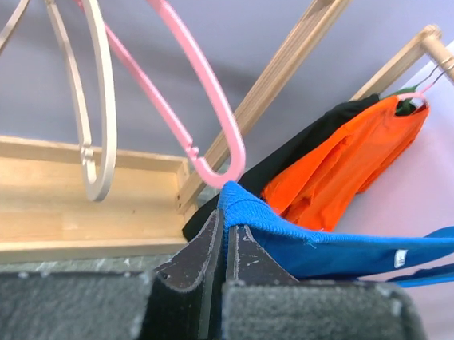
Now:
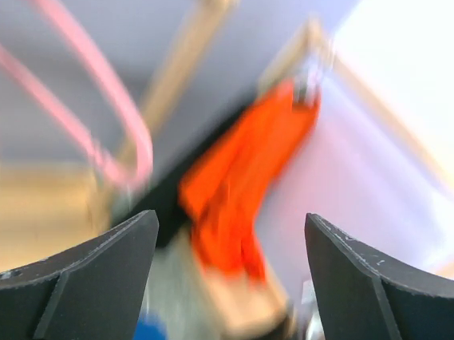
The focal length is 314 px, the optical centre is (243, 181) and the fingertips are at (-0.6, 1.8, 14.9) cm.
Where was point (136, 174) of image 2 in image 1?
[228, 176]
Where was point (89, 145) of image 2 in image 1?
[184, 142]
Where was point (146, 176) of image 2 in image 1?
[237, 180]
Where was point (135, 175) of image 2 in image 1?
[227, 177]
